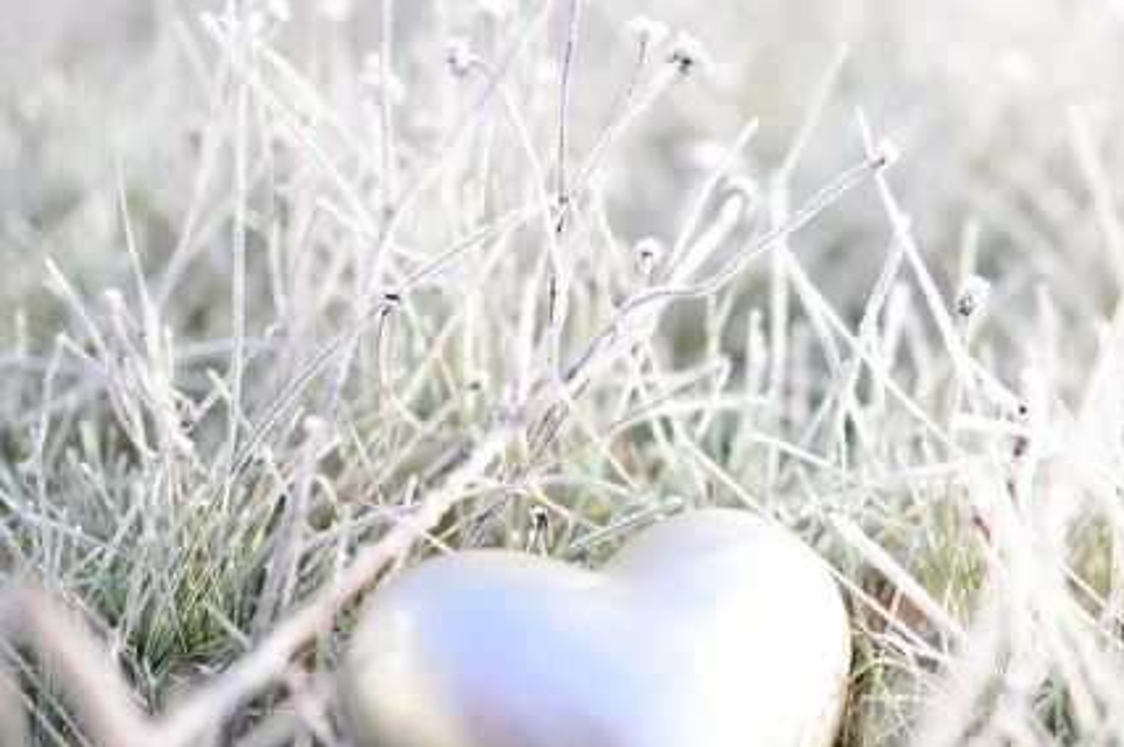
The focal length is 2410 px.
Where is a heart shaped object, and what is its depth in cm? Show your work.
Position in the image: (609, 706)
Opposite edges: (346, 716), (841, 695)
Size in the image = √((841 - 346)² + (716 - 695)²) = 495 px
True size ≈ 7.0 cm
Distance = focal length · true size / size in the image = 2410 · 7.0 / 495 = 34.1 cm
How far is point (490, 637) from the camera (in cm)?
33.6
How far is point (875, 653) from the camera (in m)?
0.405
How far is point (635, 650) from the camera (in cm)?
34.1
